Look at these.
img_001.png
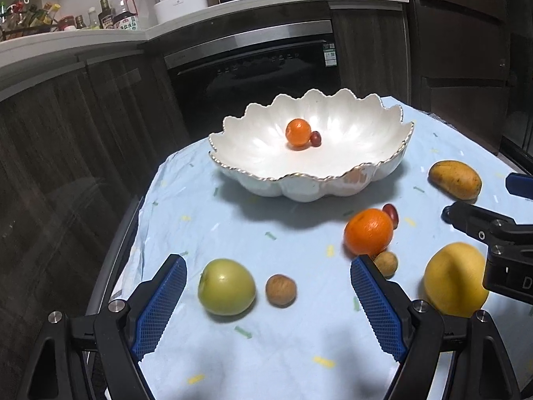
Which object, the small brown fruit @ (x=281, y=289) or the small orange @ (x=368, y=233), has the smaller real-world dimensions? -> The small brown fruit.
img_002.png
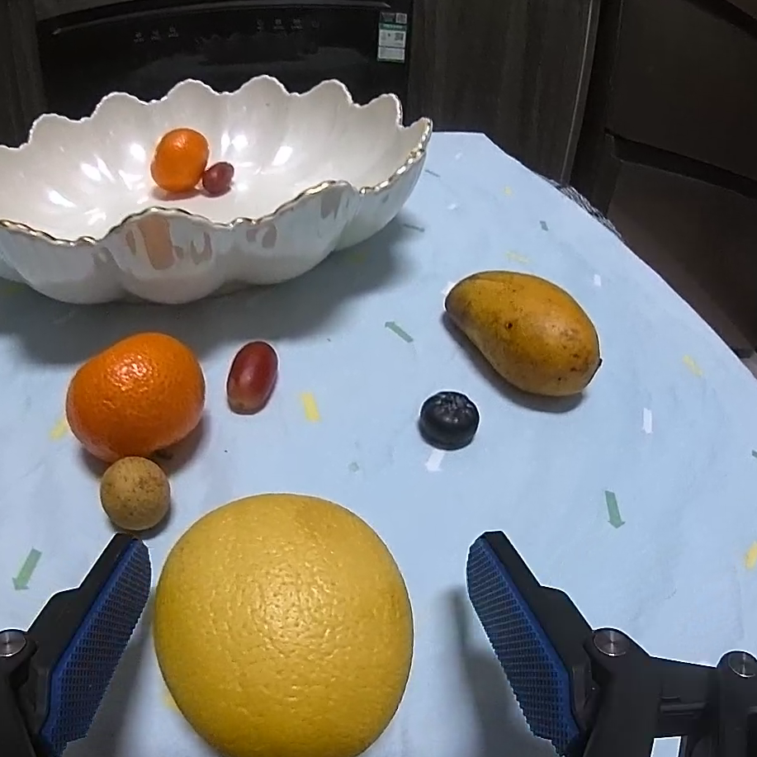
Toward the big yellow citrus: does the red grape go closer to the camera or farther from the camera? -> Closer.
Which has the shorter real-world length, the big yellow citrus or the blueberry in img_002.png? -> The blueberry.
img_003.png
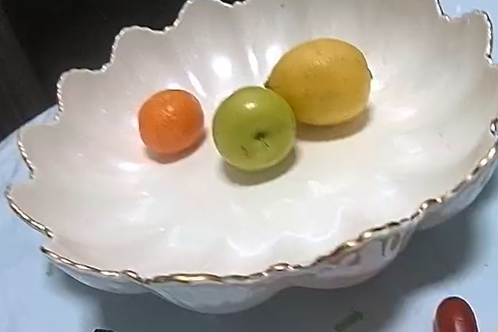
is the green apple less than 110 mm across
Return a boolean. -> True
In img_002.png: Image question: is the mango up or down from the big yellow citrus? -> Up.
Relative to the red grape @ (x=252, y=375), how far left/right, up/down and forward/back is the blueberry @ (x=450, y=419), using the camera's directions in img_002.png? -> Right by 69 mm, then down by 15 mm, then back by 15 mm.
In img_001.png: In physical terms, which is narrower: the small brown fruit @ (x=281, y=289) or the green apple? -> The small brown fruit.
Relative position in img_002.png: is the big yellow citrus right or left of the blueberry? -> Left.
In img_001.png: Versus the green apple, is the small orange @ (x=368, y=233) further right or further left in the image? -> Right.
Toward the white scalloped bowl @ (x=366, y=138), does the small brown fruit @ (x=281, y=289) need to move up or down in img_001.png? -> Up.
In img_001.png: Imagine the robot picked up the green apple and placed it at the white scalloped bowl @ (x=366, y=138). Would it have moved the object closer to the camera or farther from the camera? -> Farther.
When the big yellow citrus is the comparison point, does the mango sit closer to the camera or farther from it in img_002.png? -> Farther.
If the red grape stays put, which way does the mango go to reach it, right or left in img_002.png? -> Left.
